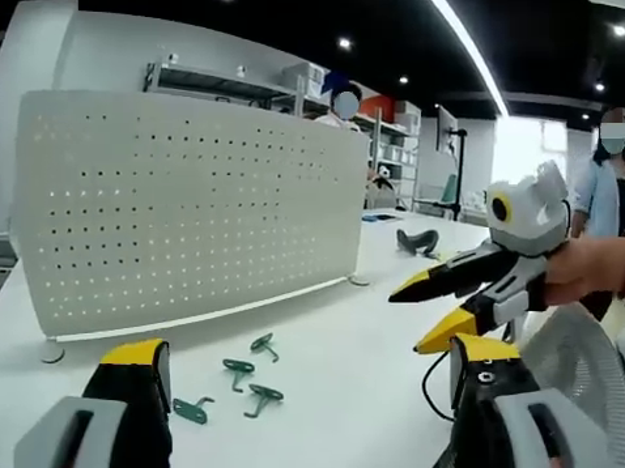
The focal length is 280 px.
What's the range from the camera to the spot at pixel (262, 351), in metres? 0.397 metres
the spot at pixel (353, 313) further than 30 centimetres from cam Yep
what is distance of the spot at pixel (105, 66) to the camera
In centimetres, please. 169.1 centimetres
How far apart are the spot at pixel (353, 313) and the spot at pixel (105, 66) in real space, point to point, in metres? 2.905 metres
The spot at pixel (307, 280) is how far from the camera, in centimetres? 62.2 centimetres
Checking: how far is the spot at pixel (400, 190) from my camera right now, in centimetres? 473.9 centimetres
